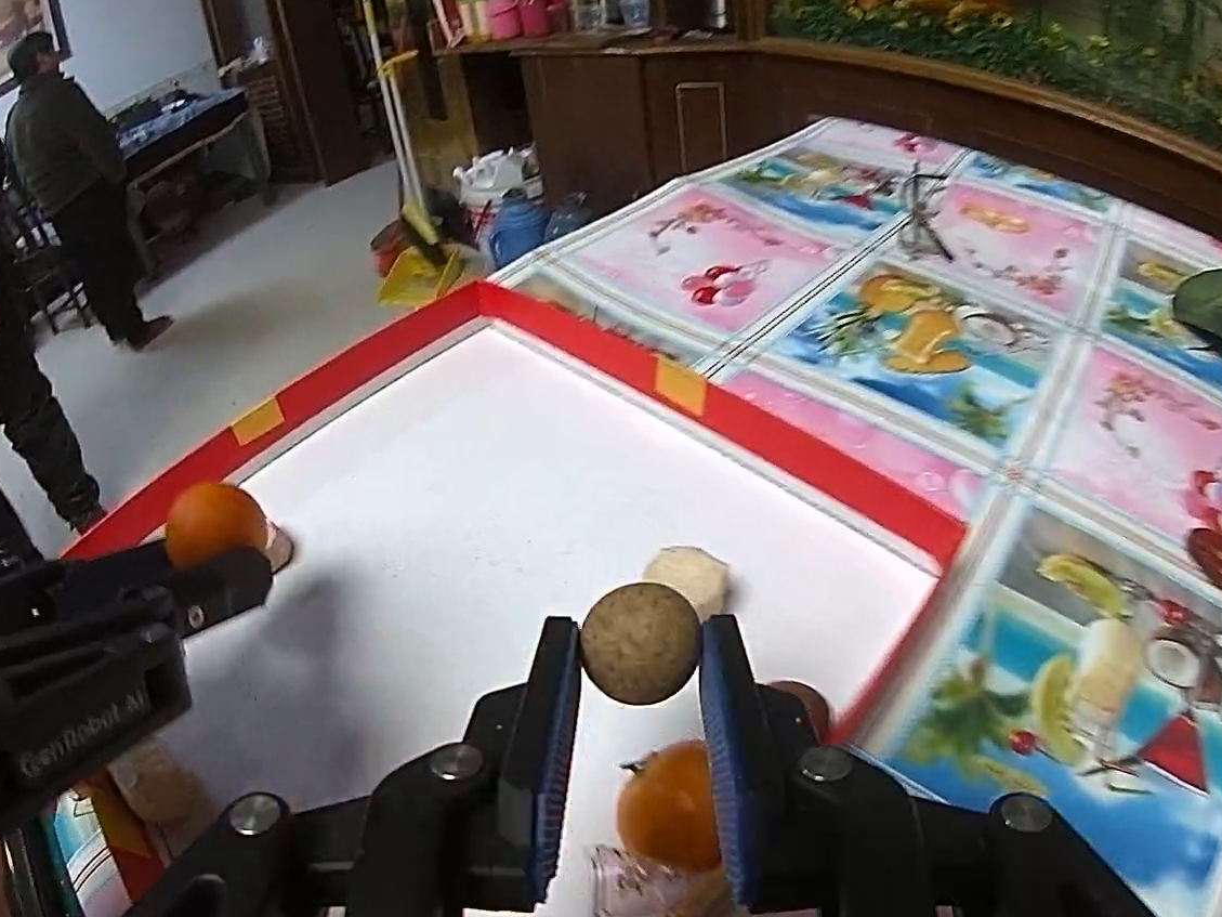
Compared with the small orange at pixel [211, 521], the brown ball-shaped fruit at pixel [639, 633] is, in distance from the camera, closer.
Measured against the small orange at pixel [211, 521], the brown ball-shaped fruit at pixel [639, 633] falls to the right in the image.
